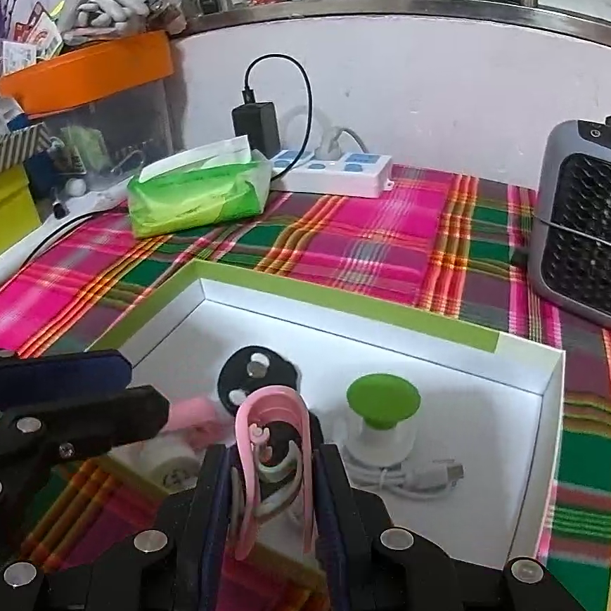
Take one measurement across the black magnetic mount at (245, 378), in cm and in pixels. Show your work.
Actual size ≈ 4.2 cm
Opposite edges: (217, 391), (287, 360)
Apparent size = √((287 − 217)² + (391 − 360)²) = 77 px
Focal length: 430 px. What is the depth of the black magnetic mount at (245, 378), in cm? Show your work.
Depth = focal length × actual size / apparent size = 430 × 4.2 / 77 = 23.5 cm
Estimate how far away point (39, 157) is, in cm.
56.6
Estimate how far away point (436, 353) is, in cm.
23.0
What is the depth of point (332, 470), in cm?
10.4
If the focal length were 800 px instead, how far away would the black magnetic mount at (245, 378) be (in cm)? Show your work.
Depth = focal length × actual size / apparent size = 800 × 4.2 / 77 = 43.6 cm
